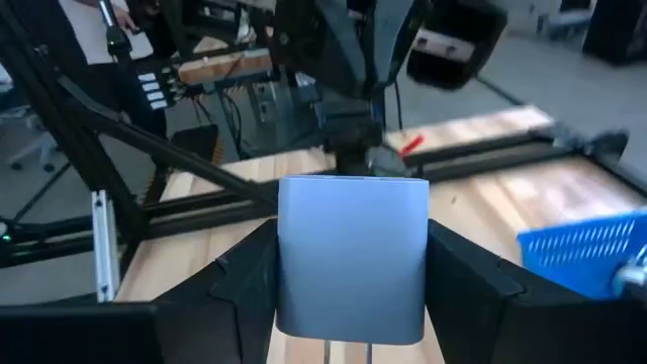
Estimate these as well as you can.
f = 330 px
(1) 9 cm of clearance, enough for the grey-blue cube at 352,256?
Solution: yes
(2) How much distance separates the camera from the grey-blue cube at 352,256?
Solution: Around 9 cm.
